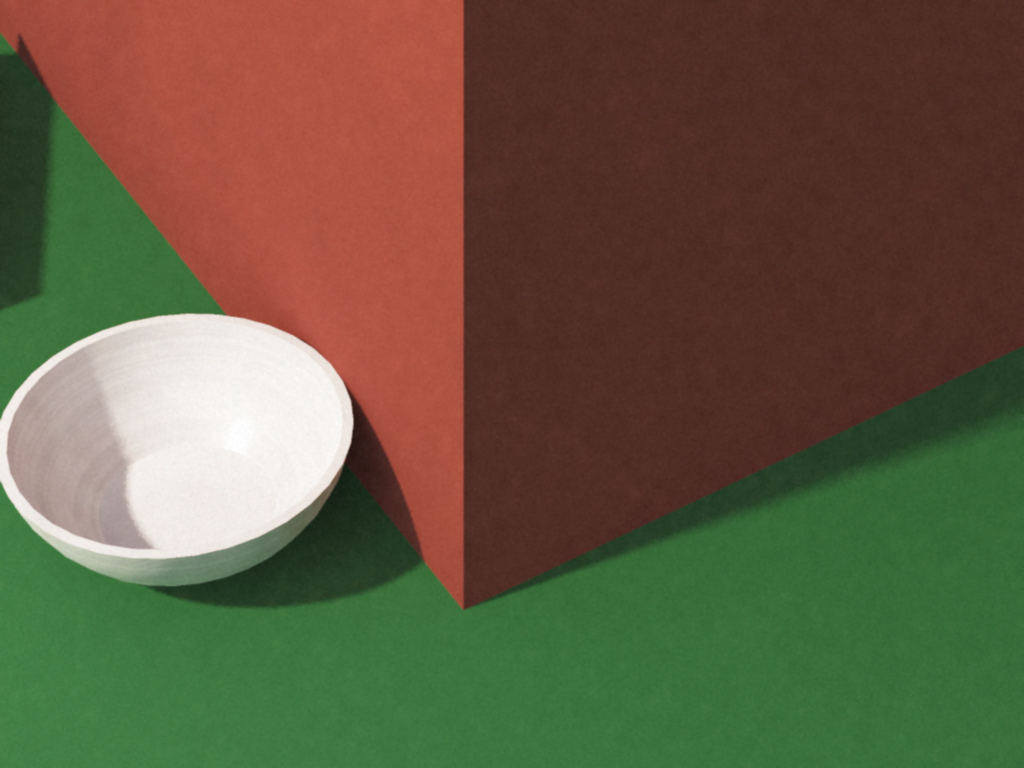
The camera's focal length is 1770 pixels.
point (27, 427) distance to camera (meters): 0.501
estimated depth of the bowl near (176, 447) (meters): 0.531
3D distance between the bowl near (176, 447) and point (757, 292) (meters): 0.181
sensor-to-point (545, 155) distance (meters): 0.403
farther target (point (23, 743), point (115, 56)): point (115, 56)
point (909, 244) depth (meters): 0.507
